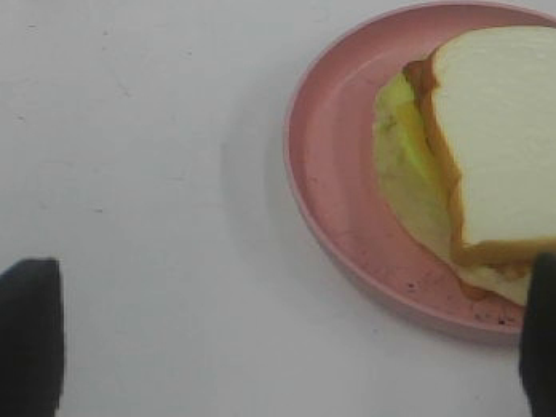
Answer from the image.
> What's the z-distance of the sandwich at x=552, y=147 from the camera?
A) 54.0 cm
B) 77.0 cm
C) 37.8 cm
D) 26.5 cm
C
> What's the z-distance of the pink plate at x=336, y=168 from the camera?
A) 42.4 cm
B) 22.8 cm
A
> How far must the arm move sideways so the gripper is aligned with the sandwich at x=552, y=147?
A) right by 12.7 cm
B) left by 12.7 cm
A
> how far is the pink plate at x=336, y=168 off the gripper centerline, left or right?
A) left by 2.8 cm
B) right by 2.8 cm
B
